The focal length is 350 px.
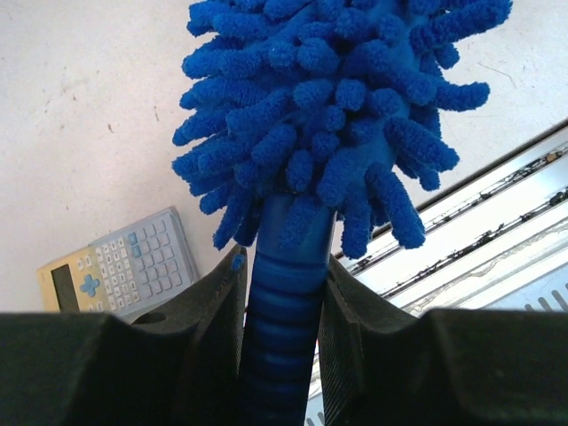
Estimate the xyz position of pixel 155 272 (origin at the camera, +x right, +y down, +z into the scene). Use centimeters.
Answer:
(-11.9, 5.5, 32.1)

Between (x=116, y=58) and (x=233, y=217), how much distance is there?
14.17 inches

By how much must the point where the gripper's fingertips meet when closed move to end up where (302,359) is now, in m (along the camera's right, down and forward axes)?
(0.008, 0.029, -0.038)

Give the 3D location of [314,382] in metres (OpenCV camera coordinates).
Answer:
(0.026, 0.144, 0.294)

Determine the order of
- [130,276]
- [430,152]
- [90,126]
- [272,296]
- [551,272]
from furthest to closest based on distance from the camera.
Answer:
1. [90,126]
2. [130,276]
3. [551,272]
4. [272,296]
5. [430,152]

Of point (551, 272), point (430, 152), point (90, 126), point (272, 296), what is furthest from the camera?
point (90, 126)

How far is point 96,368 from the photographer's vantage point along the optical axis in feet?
0.103

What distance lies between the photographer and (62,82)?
39.4 centimetres

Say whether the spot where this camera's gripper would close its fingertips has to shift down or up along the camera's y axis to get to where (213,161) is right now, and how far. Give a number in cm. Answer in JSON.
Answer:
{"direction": "up", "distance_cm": 3.3}

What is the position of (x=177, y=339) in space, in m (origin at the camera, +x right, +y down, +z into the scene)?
(-0.013, 0.016, 0.043)

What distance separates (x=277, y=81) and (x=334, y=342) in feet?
0.242

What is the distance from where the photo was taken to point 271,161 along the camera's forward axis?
99mm

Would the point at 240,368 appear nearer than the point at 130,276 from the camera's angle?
Yes

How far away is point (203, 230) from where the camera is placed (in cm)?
33.3

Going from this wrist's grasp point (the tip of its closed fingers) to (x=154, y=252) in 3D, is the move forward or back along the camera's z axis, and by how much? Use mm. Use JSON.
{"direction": "forward", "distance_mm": 175}

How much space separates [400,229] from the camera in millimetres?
93

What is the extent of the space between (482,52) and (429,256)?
180mm

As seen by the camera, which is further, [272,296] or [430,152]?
[272,296]

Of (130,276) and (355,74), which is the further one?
(130,276)

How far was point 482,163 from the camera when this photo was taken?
28.6 centimetres

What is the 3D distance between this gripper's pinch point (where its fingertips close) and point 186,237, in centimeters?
20.8

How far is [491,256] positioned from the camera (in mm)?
276

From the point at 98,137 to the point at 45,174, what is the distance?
76 mm

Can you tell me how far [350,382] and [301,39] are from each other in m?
0.087

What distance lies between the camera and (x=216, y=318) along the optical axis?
0.078 metres

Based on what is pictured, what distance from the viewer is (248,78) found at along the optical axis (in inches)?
4.07

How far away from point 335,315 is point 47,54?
0.479 m
